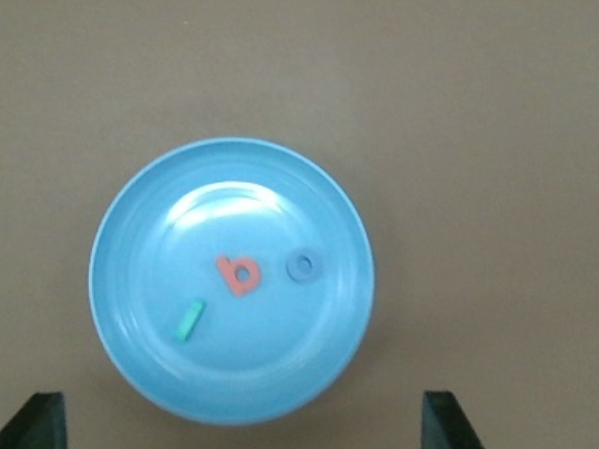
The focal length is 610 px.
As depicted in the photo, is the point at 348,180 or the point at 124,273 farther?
the point at 348,180

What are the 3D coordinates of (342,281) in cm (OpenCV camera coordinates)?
(3.1, 4.1, 44.7)

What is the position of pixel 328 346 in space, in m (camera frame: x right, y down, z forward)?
(0.020, 0.087, 0.441)

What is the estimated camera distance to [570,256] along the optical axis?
0.474 m

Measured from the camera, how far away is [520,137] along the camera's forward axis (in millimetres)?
471

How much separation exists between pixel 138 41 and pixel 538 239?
0.342 meters

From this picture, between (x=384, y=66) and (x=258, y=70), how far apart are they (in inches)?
3.84

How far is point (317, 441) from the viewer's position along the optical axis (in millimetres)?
454

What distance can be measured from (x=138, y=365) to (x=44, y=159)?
0.538ft

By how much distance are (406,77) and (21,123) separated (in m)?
0.292

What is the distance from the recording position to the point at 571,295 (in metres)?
0.474

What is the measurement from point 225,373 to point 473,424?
189 mm

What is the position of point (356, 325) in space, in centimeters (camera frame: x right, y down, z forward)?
(4.0, 7.1, 43.8)

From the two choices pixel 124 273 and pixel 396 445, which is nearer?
pixel 124 273

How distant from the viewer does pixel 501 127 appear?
18.49 inches

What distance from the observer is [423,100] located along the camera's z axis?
46.4 cm

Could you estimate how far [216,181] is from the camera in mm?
443

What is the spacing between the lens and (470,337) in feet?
1.529

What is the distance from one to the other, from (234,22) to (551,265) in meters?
0.307

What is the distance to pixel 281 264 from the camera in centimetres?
44.8

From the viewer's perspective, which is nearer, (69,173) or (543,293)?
(69,173)
